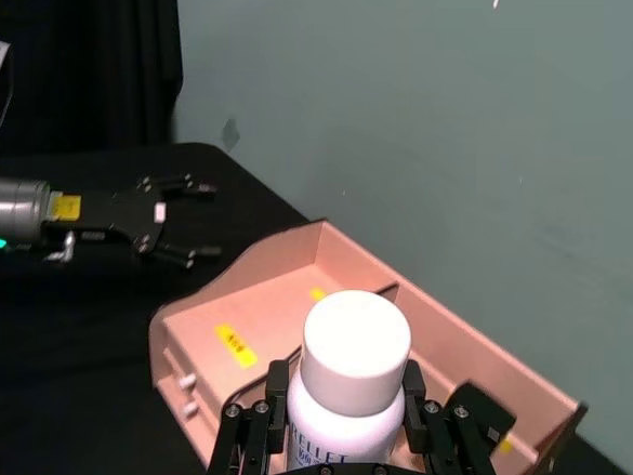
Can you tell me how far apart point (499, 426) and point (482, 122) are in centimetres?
32.2

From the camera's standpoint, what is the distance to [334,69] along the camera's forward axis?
0.607 m

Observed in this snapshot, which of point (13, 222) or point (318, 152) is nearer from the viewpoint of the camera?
point (13, 222)

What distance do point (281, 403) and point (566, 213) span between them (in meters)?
0.377

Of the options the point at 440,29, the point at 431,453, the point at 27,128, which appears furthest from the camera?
the point at 27,128

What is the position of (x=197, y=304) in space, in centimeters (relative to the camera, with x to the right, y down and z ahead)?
(-10.6, 6.0, 38.3)

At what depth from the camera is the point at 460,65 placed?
1.507ft

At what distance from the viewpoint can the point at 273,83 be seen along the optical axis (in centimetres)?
72.6

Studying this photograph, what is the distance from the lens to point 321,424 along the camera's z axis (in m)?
0.133

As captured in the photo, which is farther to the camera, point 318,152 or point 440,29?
point 318,152

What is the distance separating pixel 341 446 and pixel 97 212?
334 mm

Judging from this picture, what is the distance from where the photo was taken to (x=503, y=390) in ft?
1.061

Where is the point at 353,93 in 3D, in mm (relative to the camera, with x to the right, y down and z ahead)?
(51, -200, 590)

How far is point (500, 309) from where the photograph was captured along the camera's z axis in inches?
19.26

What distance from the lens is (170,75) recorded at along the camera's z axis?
956 millimetres

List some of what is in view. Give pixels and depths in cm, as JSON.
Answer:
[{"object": "bottle", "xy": [356, 350], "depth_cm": 12.7}]

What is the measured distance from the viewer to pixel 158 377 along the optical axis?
0.397 meters

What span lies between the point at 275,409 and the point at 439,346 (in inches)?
9.98
